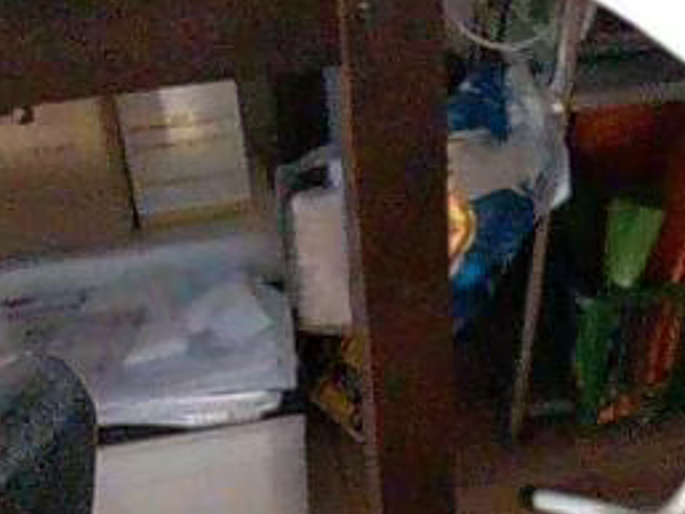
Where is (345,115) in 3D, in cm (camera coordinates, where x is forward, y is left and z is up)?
(67.8, -0.2, 8.6)

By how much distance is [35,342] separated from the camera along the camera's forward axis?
1.048 m

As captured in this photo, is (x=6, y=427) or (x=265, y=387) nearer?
(x=6, y=427)

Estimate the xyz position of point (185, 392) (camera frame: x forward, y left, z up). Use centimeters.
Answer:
(97.4, 14.2, -12.3)

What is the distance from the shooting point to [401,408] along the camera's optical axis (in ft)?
2.589

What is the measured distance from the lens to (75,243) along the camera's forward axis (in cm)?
115.6

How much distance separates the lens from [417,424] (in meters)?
0.798

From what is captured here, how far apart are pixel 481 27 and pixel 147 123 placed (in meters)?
0.364

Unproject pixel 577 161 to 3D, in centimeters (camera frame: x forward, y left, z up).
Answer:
(112.9, -24.3, 9.8)

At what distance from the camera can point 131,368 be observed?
3.288ft

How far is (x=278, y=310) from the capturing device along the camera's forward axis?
1064 millimetres

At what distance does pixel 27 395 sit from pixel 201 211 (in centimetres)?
111.5

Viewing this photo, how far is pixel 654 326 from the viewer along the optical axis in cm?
113.3

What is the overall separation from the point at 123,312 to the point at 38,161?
0.178m

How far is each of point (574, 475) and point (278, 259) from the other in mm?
406

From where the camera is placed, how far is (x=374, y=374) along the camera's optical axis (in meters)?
0.771

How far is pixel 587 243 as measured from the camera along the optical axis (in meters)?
1.134

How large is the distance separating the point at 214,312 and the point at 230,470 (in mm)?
152

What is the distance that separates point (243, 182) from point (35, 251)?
0.758 ft
